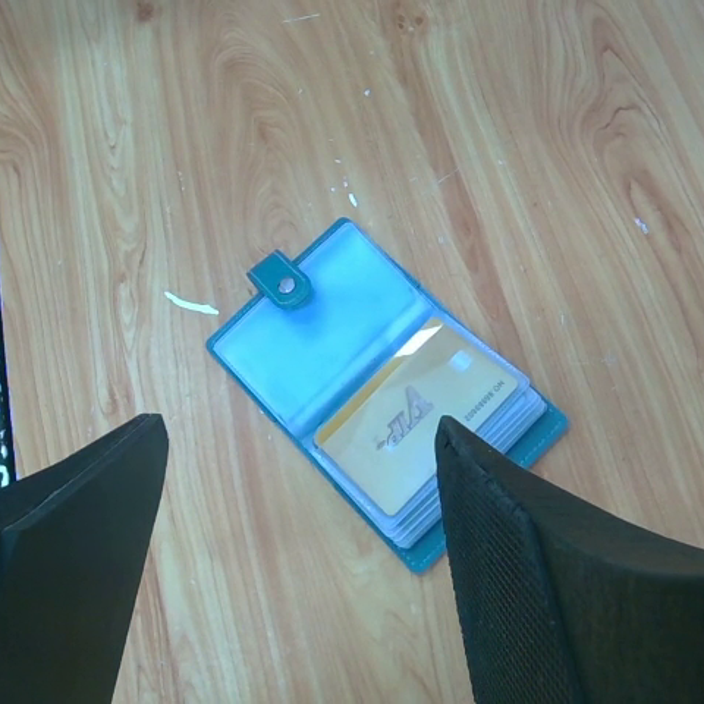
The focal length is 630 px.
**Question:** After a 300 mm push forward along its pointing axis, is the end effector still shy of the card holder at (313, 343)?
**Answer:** no

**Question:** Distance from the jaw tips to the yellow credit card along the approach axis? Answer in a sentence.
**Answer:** For the fingertips to be even with the yellow credit card, the arm must advance 100 mm.

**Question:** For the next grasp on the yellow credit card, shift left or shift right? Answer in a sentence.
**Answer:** In the photo, the yellow credit card is found to the right of the gripper.

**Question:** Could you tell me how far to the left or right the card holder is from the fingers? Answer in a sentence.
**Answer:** In the left-right direction, the card holder is displaced from the claw by 3 mm to the right.

